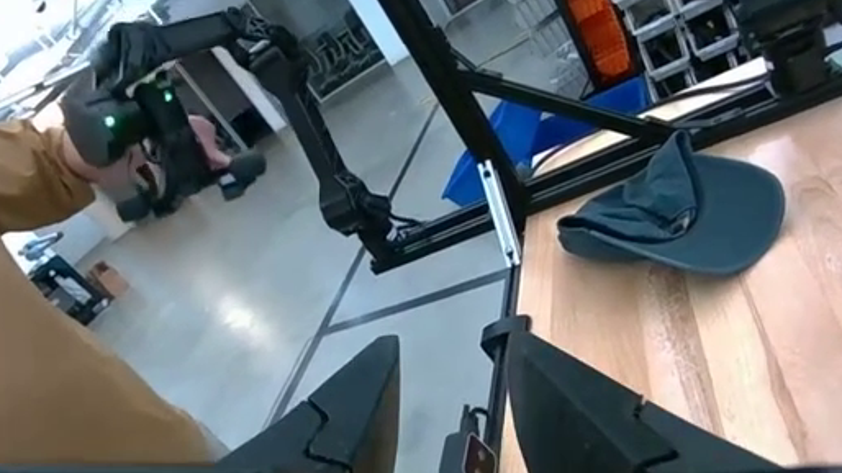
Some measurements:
The distance from the camera to the hat at [690, 216] is 21.6 inches.
The width across the hat at [690, 216] works out to 8.1 inches.
